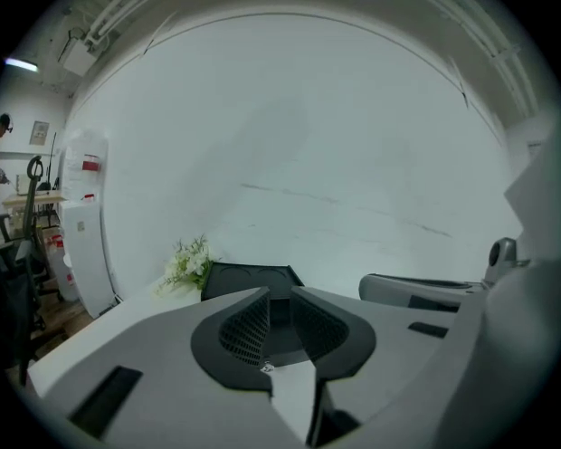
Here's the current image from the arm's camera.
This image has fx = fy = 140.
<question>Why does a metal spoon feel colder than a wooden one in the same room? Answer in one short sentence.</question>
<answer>Metal conducts heat away from your hand faster than wood does.</answer>
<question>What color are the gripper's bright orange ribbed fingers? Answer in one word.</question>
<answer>Black</answer>
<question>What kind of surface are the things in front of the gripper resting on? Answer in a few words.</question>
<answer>A white tabletop</answer>
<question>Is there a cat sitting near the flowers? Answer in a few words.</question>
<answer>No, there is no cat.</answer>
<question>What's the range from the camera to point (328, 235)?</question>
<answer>The z-distance from the camera to point (328, 235) is 42.1 centimetres.</answer>
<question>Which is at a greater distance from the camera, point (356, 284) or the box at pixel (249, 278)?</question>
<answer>Of point (356, 284) and the box at pixel (249, 278), the more remote from the camera is point (356, 284).</answer>
